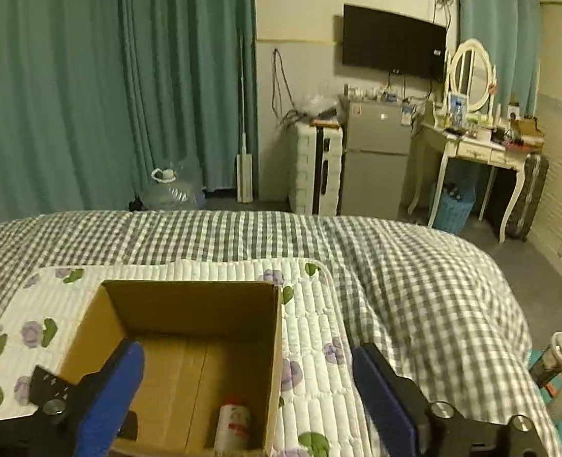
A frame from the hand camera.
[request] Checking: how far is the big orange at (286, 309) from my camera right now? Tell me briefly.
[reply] I can't spot any big orange.
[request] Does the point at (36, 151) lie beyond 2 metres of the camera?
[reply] no
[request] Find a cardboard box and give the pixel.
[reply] (194, 294)
